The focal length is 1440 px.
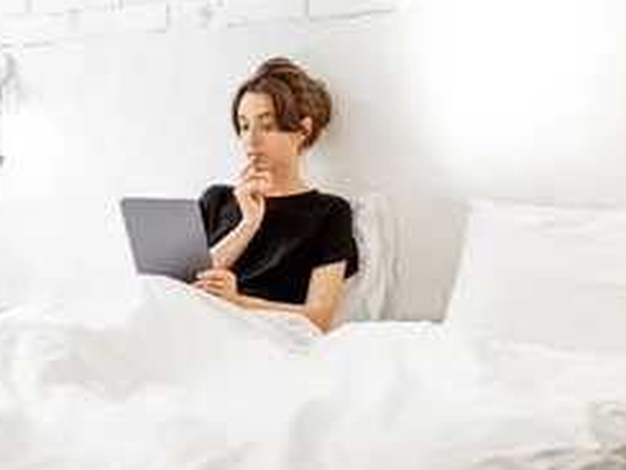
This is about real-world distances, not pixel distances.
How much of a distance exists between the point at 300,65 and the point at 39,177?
91cm

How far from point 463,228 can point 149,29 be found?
1073 mm

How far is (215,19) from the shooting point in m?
3.85

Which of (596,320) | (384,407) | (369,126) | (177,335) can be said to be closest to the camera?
(384,407)

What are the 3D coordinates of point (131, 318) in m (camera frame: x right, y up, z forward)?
(-0.30, -0.14, 2.35)

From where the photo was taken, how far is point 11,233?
4194 millimetres

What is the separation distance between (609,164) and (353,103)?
0.66m

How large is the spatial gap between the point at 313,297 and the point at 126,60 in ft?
3.35

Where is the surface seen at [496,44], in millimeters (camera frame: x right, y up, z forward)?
(431, 449, 3479)

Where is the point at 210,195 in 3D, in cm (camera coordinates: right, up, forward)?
(-26, 10, 363)

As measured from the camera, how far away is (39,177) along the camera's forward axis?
4133mm

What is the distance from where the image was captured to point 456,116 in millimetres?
3520

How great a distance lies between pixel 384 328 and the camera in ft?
9.01

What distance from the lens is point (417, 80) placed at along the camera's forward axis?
3567 millimetres

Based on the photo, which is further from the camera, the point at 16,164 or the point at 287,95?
the point at 16,164

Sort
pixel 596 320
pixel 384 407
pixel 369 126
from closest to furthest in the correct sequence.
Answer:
pixel 384 407, pixel 596 320, pixel 369 126

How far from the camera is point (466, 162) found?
3509 mm

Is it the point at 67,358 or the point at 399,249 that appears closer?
the point at 67,358

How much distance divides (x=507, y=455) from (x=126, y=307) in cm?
87

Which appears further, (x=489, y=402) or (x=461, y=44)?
(x=461, y=44)

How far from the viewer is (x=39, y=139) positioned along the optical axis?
413 cm

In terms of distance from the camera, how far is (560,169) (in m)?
3.40

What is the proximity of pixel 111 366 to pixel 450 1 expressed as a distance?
66.8 inches
